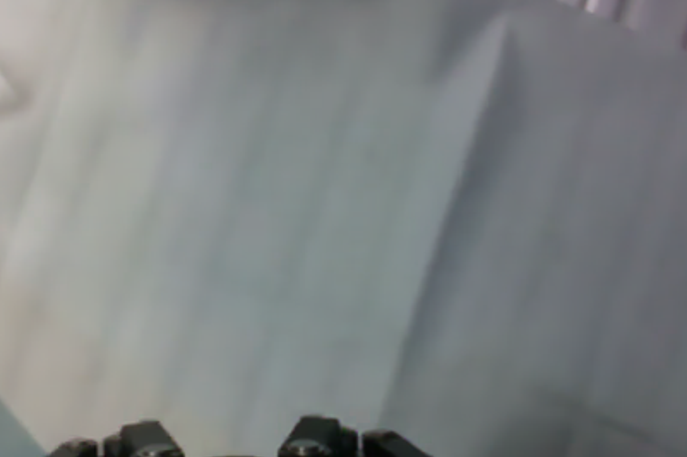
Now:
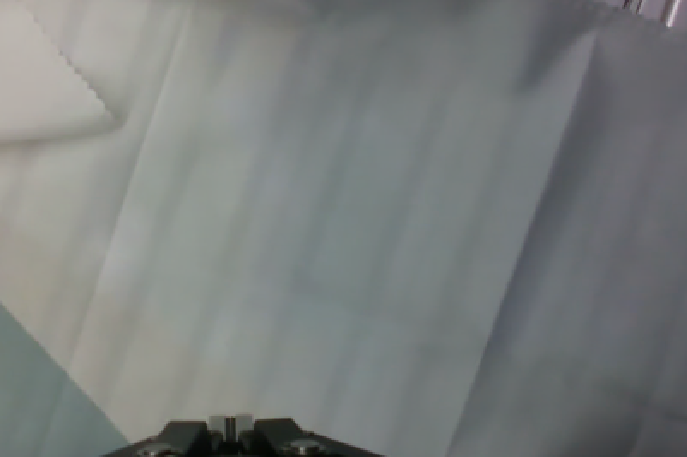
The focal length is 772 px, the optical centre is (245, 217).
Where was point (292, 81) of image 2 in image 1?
[201, 62]
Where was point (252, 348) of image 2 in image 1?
[158, 336]
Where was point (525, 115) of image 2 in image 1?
[439, 99]
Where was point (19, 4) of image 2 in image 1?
out of view
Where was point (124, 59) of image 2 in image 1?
[31, 38]
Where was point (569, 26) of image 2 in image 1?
[484, 9]
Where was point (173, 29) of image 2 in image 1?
[82, 9]
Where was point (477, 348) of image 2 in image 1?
[391, 339]
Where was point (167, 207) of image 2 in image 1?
[72, 189]
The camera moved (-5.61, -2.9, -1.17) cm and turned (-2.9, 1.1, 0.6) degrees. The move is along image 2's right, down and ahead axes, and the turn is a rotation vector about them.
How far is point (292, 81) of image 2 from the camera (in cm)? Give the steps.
Match in image 1: (201, 62)
Lens distortion: small
With the camera's turn undone = (201, 62) rotated by (2.9, -1.1, -0.6) degrees = (184, 21)
Shift in x = 184 - 292 = -108 px
Pixels from centre = 184 - 245 = -61 px
Depth = (focal length * move right - pixels from centre * move ahead) / shift = (772 * (-5.61) - (-61) * (-1.17)) / (-108) = (-4330.92 - 71.37) / (-108) = -4402.29 / (-108) = 40.8 cm
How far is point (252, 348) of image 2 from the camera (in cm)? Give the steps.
Match in image 1: (158, 336)
Lens distortion: small
With the camera's turn undone = (158, 336) rotated by (2.9, -1.1, -0.6) degrees = (145, 297)
Shift in x = 145 - 252 = -107 px
Pixels from centre = 145 - 245 = -100 px
Depth = (focal length * move right - pixels from centre * move ahead) / shift = (772 * (-5.61) - (-100) * (-1.17)) / (-107) = (-4330.92 - 117) / (-107) = -4447.92 / (-107) = 41.6 cm
